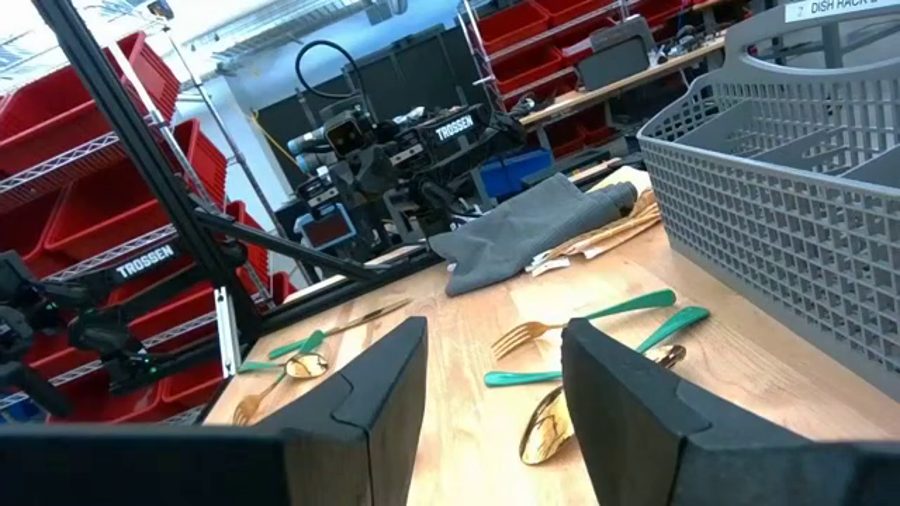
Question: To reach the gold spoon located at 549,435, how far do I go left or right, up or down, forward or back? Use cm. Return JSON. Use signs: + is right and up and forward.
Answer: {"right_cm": 6.0, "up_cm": -18.2, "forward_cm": 16.7}

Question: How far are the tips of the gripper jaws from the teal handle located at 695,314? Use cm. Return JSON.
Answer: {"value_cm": 32.1}

